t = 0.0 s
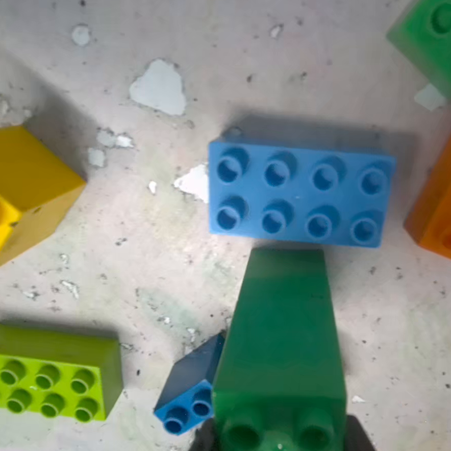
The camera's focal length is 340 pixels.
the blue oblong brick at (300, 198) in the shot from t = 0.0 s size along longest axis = 64 mm
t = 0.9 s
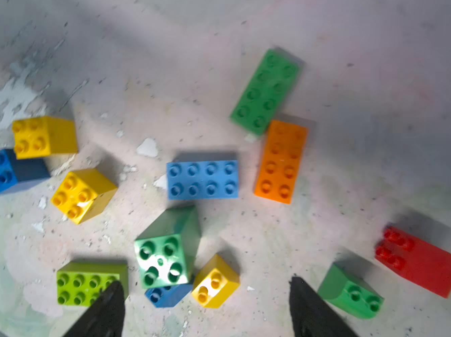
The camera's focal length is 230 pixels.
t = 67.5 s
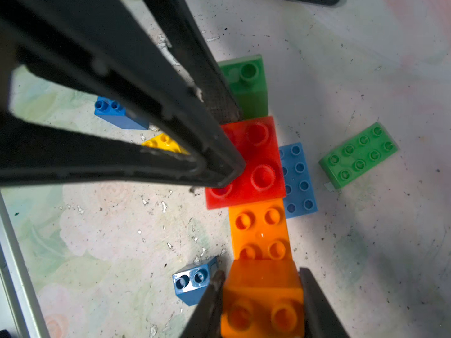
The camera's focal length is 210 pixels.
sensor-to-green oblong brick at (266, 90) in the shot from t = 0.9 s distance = 195 mm
